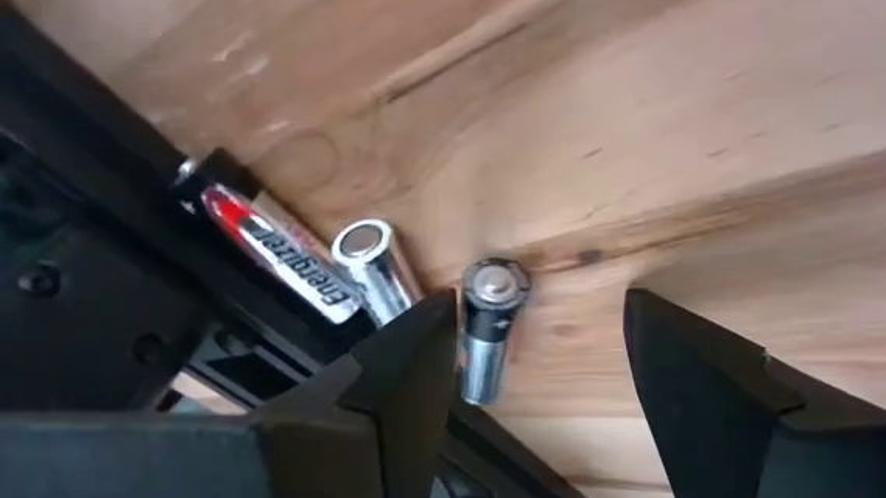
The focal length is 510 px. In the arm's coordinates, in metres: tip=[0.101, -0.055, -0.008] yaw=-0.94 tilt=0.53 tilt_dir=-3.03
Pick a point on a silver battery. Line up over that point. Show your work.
Silver battery: pixel (368, 254)
Going straight down, the gripper lands at: (556, 283)
Gap right in the picture ≈ -0.042 m
Gap up in the picture ≈ 0.006 m
Picture right, in the arm's axes = (cos(yaw), sin(yaw)) = (cos(-0.94), sin(-0.94)) = (0.590, -0.808)
Picture up, in the arm's axes = (-sin(yaw), cos(yaw)) = (0.808, 0.590)
Move = gap right × picture right + gap up × picture up = -0.042 × (0.590, -0.808) + 0.006 × (0.808, 0.590) = (-0.020, 0.037) m
Goal = tip + move = (0.101, -0.055) + (-0.020, 0.037) = (0.081, -0.018) m
Distance to move = √((-0.020)² + 0.037²) = 0.042 m
Lined up already (within 0.02 m)? 0.042 ≥ 0.02, so no
